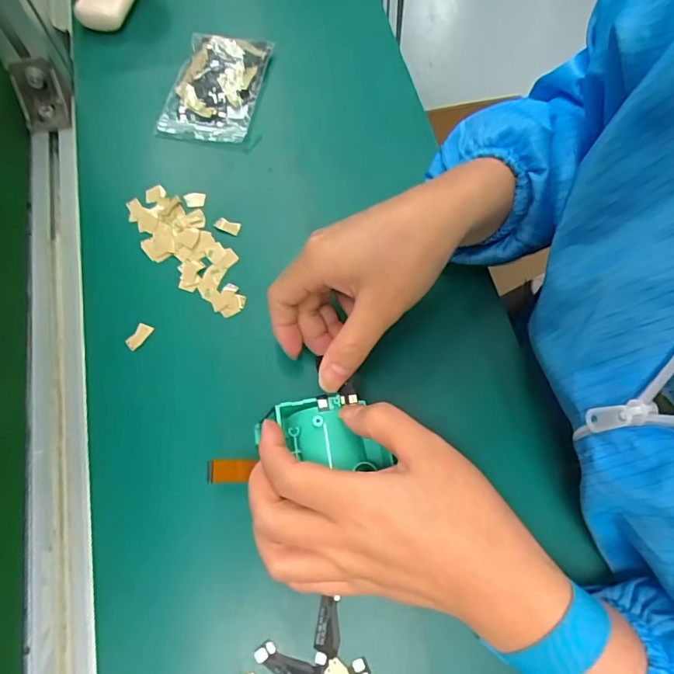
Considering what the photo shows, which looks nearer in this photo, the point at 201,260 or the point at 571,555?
the point at 571,555

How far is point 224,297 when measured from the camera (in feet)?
1.180

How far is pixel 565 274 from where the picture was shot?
0.892 ft

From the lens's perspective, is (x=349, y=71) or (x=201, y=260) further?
(x=349, y=71)

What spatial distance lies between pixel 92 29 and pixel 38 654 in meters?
0.498

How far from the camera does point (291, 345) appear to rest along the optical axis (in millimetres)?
322

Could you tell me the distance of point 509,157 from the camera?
0.307 m

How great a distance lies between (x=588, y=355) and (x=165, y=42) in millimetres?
483

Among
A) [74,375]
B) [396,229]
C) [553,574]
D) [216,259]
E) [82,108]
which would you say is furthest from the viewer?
[82,108]

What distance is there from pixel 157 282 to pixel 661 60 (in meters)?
0.323

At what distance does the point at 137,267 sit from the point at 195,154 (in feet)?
0.362

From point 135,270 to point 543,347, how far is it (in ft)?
0.951

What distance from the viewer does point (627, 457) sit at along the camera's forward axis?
0.213 m

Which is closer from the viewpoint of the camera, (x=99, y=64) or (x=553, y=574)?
(x=553, y=574)

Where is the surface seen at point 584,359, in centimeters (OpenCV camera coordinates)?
(12.2, 1.1, 24.3)

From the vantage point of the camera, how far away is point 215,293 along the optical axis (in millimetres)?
361

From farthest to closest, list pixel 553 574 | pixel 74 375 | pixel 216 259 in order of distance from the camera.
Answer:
pixel 216 259 > pixel 74 375 > pixel 553 574

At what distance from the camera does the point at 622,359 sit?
0.735 ft

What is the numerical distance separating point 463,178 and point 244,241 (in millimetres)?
171

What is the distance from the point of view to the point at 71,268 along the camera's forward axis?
37.2 centimetres

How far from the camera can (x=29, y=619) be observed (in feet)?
0.945

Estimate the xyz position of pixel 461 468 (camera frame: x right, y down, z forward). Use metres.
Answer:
(0.062, 0.065, 0.245)

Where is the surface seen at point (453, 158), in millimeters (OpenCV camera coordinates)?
(82, -125, 345)
